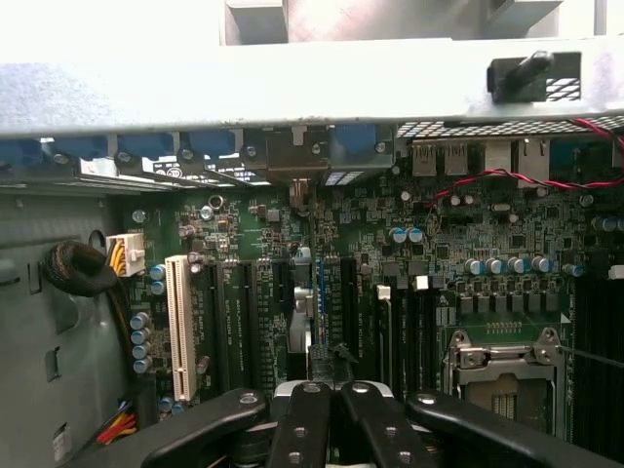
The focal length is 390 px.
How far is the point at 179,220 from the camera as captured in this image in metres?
0.233

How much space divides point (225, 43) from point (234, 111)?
187 mm

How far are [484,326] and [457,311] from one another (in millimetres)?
19

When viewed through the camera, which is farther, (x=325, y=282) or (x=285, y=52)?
(x=325, y=282)

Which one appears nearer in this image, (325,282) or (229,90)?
(229,90)

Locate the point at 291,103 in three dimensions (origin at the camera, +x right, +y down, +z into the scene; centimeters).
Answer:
(-0.4, -2.8, 8.1)

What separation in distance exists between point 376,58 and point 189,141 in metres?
0.059

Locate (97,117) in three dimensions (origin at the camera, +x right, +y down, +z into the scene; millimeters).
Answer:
(-46, -26, 82)

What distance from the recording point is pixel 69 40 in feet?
0.782

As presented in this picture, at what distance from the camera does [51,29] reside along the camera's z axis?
23.8 centimetres

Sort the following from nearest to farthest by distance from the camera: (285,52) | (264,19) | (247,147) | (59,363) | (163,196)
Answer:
(285,52), (247,147), (59,363), (264,19), (163,196)

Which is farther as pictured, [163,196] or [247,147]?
[163,196]

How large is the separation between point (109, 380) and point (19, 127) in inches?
7.34

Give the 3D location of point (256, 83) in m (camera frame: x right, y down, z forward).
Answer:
(-0.011, -0.033, 0.080)

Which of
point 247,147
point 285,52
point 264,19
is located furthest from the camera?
point 264,19

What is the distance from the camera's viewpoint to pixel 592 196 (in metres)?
0.229

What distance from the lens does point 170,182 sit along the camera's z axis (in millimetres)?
176

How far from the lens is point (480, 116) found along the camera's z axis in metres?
0.082

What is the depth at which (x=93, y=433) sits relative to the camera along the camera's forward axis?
0.207 m

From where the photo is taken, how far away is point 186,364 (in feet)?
0.747

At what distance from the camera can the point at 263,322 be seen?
9.35 inches

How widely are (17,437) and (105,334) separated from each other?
0.231 ft

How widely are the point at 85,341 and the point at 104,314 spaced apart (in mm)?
23
